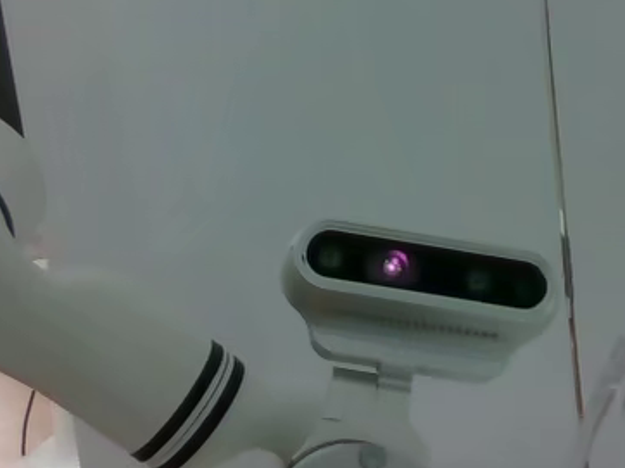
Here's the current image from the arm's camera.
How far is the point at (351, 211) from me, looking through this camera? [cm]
Looks like 77.5 centimeters.
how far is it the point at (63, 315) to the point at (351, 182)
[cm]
39.2 centimeters
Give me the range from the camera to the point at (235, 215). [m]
Close to 0.789 meters.
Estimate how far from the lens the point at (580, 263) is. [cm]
It's 76.1 centimeters away.
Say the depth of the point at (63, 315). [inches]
16.0 inches, roughly.
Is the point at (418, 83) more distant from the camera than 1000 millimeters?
nope
